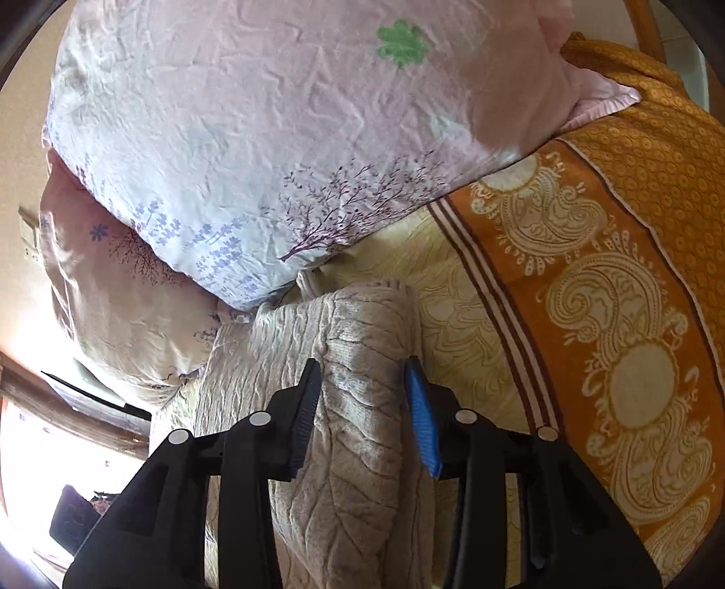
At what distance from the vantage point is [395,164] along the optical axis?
141 mm

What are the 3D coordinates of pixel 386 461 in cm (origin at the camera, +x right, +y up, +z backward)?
(1.0, -6.9, -10.0)

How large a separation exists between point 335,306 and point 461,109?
12.9 cm

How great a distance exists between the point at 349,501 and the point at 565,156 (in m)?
0.220

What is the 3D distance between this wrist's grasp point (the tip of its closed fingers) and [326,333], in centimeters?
3.6

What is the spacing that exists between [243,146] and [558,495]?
0.187 m

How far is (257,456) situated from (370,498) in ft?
0.195

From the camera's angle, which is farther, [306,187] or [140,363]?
[140,363]

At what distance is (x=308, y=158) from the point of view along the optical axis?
133 millimetres

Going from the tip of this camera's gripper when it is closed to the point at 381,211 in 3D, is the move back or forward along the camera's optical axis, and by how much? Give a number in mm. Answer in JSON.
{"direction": "forward", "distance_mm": 48}

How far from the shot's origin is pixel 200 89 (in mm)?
92

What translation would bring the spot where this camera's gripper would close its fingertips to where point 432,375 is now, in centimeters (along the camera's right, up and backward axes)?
(3.6, -0.7, -1.1)

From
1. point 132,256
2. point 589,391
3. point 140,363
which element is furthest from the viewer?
point 140,363

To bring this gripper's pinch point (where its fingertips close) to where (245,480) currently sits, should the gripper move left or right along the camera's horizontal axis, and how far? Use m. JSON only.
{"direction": "left", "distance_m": 0.029}

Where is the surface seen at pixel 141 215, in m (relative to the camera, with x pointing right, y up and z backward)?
(-0.182, 0.064, -0.171)

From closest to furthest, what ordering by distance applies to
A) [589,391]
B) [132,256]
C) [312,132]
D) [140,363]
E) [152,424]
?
[589,391] < [312,132] < [132,256] < [140,363] < [152,424]

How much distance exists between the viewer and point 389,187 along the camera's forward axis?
15.7cm

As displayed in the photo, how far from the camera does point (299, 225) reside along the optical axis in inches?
7.13

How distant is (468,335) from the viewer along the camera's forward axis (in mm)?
136

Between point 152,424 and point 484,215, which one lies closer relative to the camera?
point 484,215

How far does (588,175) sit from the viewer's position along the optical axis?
0.375 feet

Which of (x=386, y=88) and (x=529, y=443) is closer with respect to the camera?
(x=529, y=443)

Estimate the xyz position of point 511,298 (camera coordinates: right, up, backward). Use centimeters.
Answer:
(7.8, -0.3, -13.2)

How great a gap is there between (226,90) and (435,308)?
162 millimetres

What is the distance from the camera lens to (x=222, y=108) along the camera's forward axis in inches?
4.02

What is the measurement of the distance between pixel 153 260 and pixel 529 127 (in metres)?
0.387

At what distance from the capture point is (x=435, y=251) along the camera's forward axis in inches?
6.86
